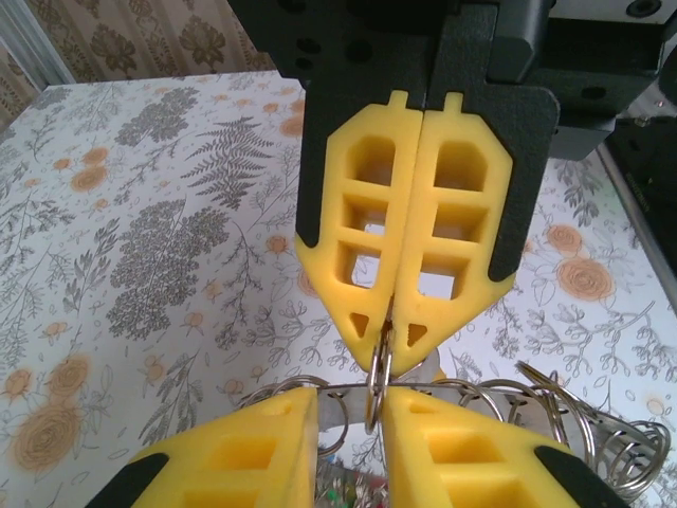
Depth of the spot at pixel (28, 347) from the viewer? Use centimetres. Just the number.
32.4
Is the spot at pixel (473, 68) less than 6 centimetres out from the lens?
no
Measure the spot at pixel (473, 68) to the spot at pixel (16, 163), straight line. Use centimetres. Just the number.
58.4
